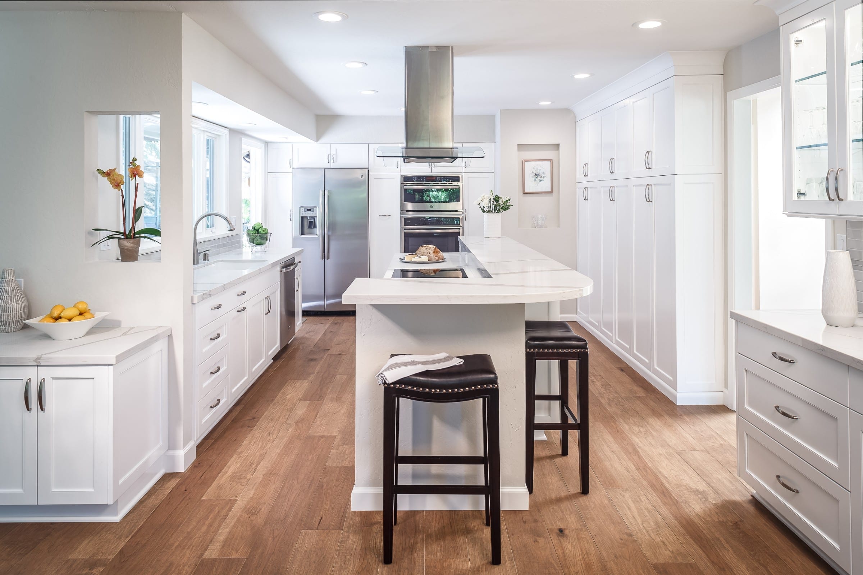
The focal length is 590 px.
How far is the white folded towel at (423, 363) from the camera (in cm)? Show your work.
Endpoints: (378, 383), (462, 359)
Actual size ≈ 32.7 cm
Size in the image = √((462 − 378)² + (383 − 359)²) = 87 px
Depth = focal length × actual size ÷ size in the image = 590 × 32.7 ÷ 87 = 221.8 cm
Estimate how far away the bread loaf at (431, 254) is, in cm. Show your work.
Endpoints: (418, 247), (444, 259)
Actual size ≈ 21.4 cm
Size in the image = √((444 − 418)² + (259 − 247)²) = 29 px
Depth = focal length × actual size ÷ size in the image = 590 × 21.4 ÷ 29 = 435.4 cm
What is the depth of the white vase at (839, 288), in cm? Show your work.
Endpoints: (839, 250), (839, 326)
Actual size ≈ 30.5 cm
Size in the image = 326 − 250 = 76 px
Depth = focal length × actual size ÷ size in the image = 590 × 30.5 ÷ 76 = 236.8 cm
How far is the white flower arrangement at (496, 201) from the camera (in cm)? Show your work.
Endpoints: (475, 201), (511, 201)
Actual size ≈ 34.1 cm
Size in the image = 511 − 475 = 36 px
Depth = focal length × actual size ÷ size in the image = 590 × 34.1 ÷ 36 = 558.9 cm
